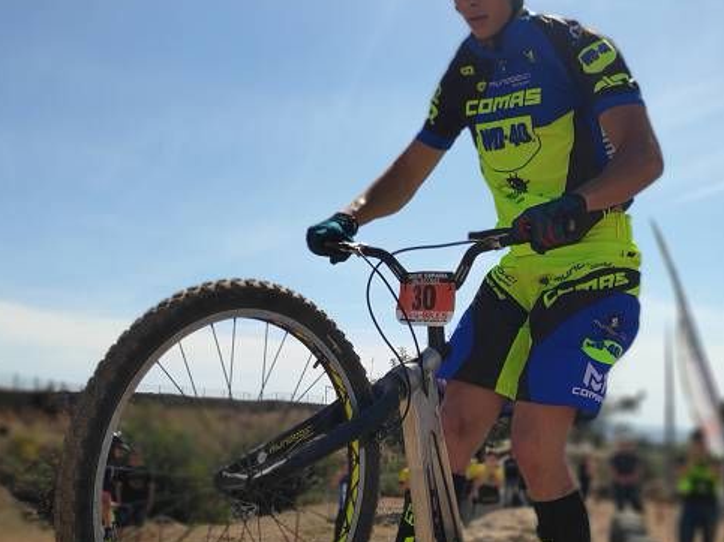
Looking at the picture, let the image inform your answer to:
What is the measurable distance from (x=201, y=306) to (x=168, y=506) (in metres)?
1.39

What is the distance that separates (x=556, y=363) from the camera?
318cm

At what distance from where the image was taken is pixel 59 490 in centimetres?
262

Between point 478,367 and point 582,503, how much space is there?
0.55 metres

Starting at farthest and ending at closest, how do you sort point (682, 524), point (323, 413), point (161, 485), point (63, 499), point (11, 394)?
point (11, 394) > point (682, 524) > point (161, 485) > point (323, 413) > point (63, 499)

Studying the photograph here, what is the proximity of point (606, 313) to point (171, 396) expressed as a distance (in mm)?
1284

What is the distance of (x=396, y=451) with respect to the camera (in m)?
3.34

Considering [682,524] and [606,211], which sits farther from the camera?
[682,524]

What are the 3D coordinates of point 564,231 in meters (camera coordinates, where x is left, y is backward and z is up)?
(-0.55, -2.88, 0.11)

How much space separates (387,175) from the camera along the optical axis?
377 centimetres

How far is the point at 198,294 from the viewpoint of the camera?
9.33 ft

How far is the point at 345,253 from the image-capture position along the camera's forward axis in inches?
129

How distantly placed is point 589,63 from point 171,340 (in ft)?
5.07

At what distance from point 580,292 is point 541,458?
0.51 meters

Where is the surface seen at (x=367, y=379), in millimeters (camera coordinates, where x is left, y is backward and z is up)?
(-22, -3182, -316)

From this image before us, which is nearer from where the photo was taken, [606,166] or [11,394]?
[606,166]

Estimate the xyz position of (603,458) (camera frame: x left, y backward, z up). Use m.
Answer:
(-8.48, -37.44, -6.61)

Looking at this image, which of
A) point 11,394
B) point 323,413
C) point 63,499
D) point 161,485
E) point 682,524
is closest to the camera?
point 63,499

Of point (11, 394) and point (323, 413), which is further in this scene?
point (11, 394)

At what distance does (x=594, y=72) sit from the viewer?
333cm

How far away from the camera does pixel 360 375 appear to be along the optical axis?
3.15 meters

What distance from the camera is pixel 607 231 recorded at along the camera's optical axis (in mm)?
3312

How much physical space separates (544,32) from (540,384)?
114 centimetres
